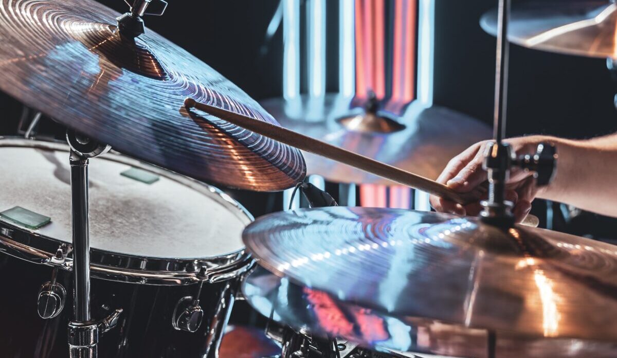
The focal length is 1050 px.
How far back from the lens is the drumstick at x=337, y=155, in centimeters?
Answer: 98.0
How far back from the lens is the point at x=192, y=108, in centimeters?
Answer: 101.4
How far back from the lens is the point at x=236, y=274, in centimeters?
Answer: 114.7
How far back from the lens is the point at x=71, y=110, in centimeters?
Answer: 88.7
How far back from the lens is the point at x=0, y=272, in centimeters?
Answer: 104.7
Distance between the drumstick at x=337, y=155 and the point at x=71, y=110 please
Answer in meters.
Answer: 0.248
